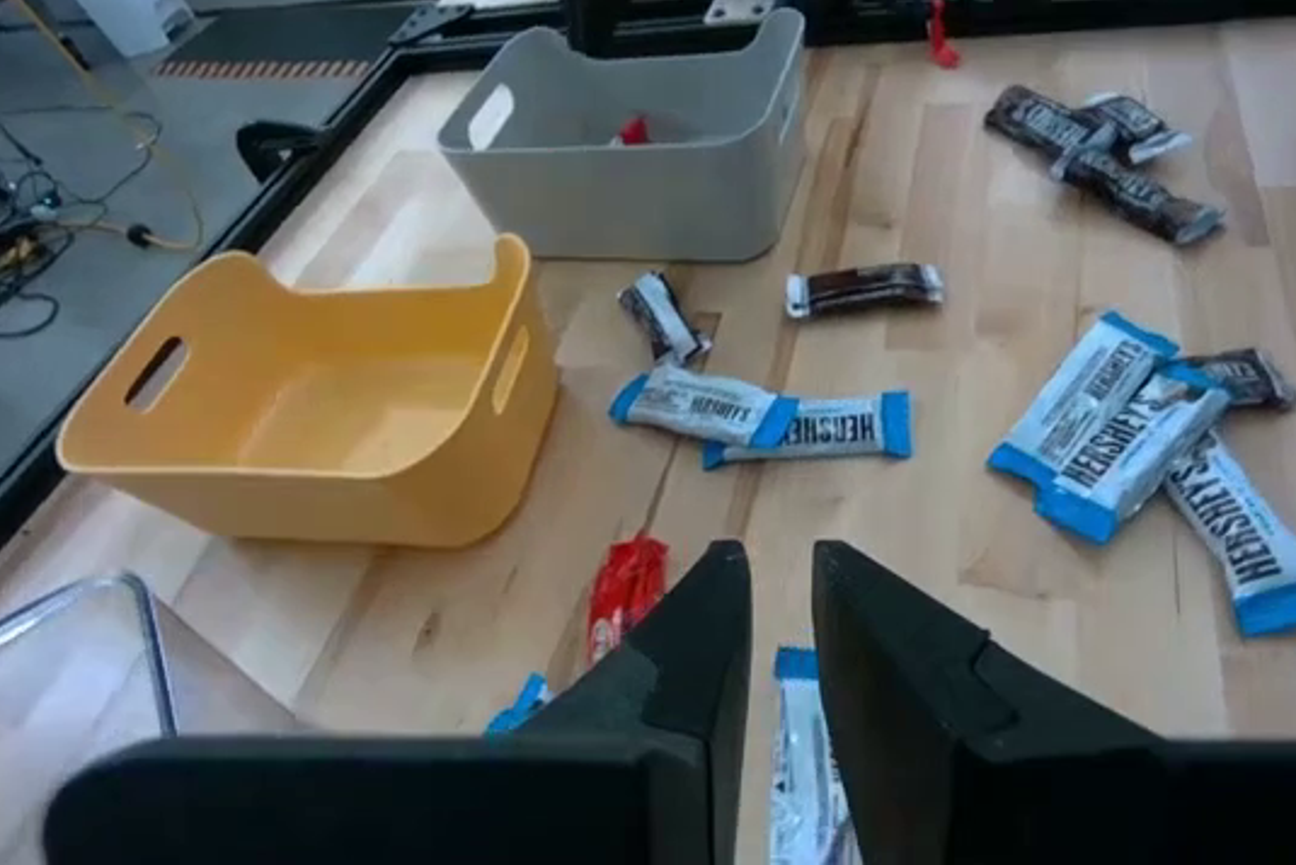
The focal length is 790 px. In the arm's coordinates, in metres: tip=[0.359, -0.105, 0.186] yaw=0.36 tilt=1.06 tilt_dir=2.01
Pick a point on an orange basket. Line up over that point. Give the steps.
Orange basket: at (328, 415)
Going straight down, the gripper lands: below the picture
Gap right in the picture ≈ -0.251 m
Gap up in the picture ≈ 0.231 m
Picture right, in the arm's axes = (cos(yaw), sin(yaw)) = (cos(0.36), sin(0.36)) = (0.936, 0.352)
Picture up, in the arm's axes = (-sin(yaw), cos(yaw)) = (-0.352, 0.936)
Move = gap right × picture right + gap up × picture up = -0.251 × (0.936, 0.352) + 0.231 × (-0.352, 0.936) = (-0.316, 0.128) m
New position = tip + move = (0.359, -0.105) + (-0.316, 0.128) = (0.043, 0.023) m
Distance to move = √((-0.316)² + 0.128²) = 0.341 m
Lined up already (within 0.02 m)? 0.341 ≥ 0.02, so no
